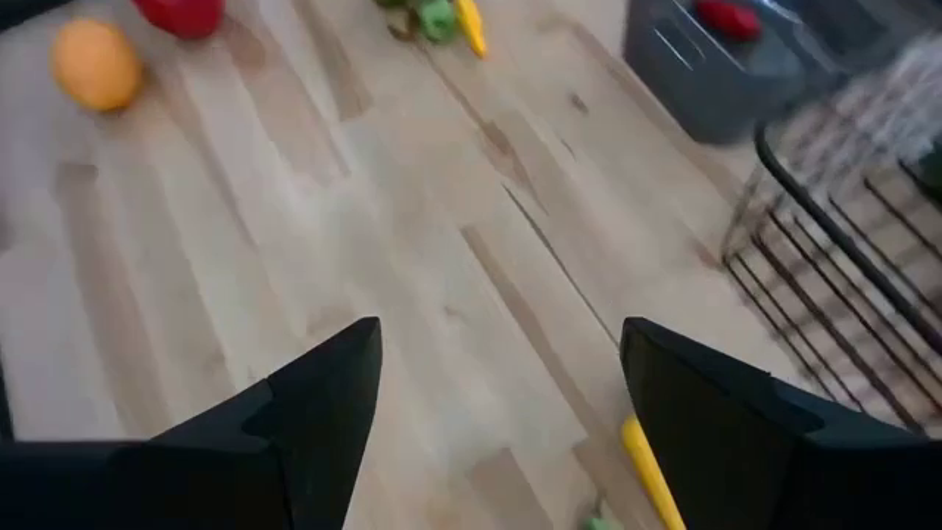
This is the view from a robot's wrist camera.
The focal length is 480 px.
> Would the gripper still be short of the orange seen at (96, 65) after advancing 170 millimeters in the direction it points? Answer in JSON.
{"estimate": true}
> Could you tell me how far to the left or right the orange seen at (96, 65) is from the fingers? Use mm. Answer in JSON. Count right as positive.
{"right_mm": -297}
